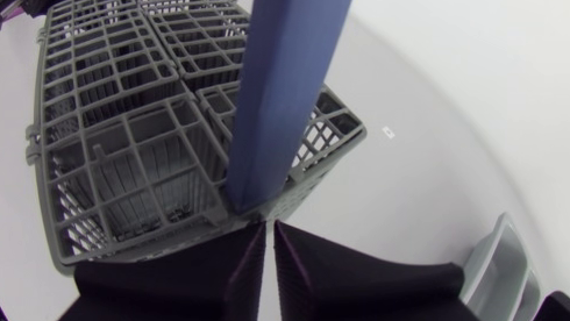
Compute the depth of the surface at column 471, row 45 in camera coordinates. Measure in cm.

40.4 centimeters.

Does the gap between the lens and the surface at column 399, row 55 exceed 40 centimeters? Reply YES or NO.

YES.

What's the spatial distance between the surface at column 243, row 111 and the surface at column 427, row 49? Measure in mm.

582 millimeters.

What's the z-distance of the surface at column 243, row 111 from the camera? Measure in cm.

6.7 centimeters.

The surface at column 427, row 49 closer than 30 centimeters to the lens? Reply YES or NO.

NO.

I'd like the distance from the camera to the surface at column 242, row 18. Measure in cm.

16.6 centimeters.

